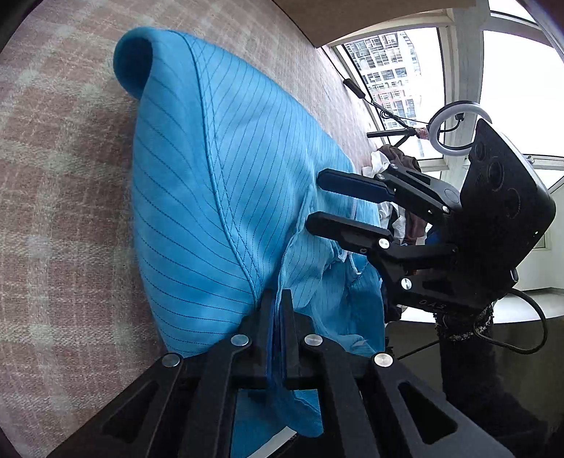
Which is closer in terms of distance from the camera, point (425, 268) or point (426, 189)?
point (425, 268)

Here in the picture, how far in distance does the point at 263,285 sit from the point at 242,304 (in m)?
0.015

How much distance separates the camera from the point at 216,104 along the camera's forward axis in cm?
6.6

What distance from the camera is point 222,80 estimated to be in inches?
2.61

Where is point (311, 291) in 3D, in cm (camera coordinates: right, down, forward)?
(1.9, 3.9, 13.4)

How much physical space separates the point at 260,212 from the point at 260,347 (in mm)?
54

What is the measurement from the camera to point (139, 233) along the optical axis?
0.196 feet

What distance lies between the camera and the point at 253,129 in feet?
0.287

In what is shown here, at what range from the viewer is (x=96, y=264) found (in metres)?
0.068

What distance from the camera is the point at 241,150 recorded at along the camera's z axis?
0.273ft

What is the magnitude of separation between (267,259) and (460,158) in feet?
3.560

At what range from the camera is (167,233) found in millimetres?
61

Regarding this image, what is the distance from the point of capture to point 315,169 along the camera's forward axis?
0.139m

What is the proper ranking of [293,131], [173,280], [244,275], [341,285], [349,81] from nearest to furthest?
[173,280]
[244,275]
[293,131]
[341,285]
[349,81]

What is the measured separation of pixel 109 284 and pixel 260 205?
7.5 cm

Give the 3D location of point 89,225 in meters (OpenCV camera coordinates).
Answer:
(-0.079, -0.002, 0.066)

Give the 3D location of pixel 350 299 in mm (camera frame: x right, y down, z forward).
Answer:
(64, 65, 194)

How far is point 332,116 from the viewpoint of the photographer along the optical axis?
0.999 feet

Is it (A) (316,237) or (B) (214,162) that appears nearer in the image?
(B) (214,162)

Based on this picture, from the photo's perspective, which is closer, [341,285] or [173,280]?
[173,280]

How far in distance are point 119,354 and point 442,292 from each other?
16.8 centimetres

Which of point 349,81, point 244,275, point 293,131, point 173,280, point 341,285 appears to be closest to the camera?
point 173,280

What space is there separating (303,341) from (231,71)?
103 mm
